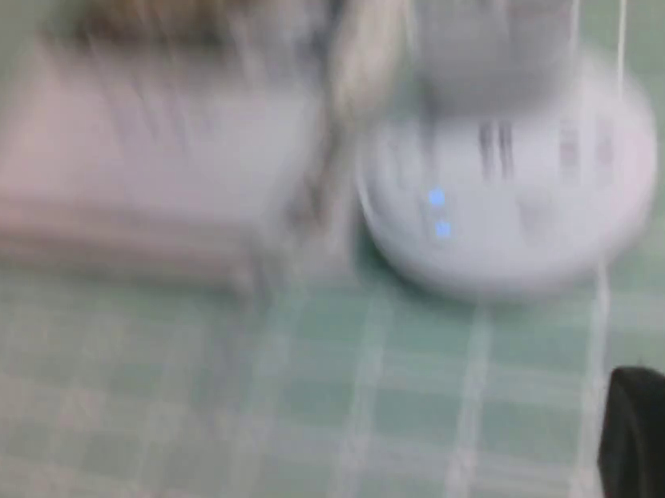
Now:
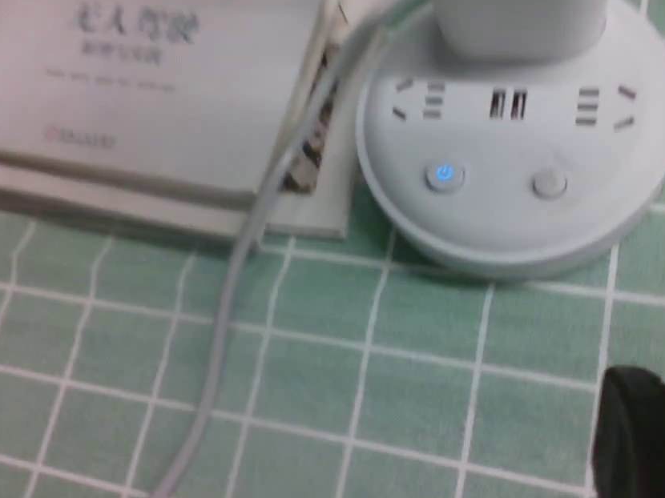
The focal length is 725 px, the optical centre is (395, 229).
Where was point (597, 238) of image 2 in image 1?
[584, 260]
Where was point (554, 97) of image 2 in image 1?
[537, 140]
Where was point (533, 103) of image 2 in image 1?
[518, 147]
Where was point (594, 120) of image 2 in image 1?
[576, 160]
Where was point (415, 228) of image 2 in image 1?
[413, 266]
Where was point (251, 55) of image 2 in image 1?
[259, 119]
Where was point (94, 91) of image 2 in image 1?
[118, 159]
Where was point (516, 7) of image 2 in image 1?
[492, 59]
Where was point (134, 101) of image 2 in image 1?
[154, 166]
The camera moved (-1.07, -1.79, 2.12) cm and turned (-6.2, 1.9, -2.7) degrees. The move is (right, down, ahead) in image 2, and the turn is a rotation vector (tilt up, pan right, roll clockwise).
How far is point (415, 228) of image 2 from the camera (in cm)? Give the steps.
In image 1: (413, 266)
Lens distortion: small
Without the rotation = (413, 266) rotated by (6.2, -1.9, 2.7) degrees = (389, 188)
Disparity in y = 188 - 228 = -40 px
Pixels from centre = 188 - 229 = -41 px
Depth = (focal length * move down - pixels from centre * move ahead) / disparity = (725 * (-1.79) - (-41) * 2.12) / (-40) = (-1297.75 - (-86.92)) / (-40) = -1210.83 / (-40) = 30.3 cm
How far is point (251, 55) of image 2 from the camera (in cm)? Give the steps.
In image 1: (259, 119)
Lens distortion: small
Without the rotation = (259, 119) rotated by (6.2, -1.9, 2.7) degrees = (238, 29)
Disparity in y = 29 - 55 = -26 px
Pixels from centre = 29 - 229 = -200 px
Depth = (focal length * move down - pixels from centre * move ahead) / disparity = (725 * (-1.79) - (-200) * 2.12) / (-26) = (-1297.75 - (-424)) / (-26) = -873.75 / (-26) = 33.6 cm
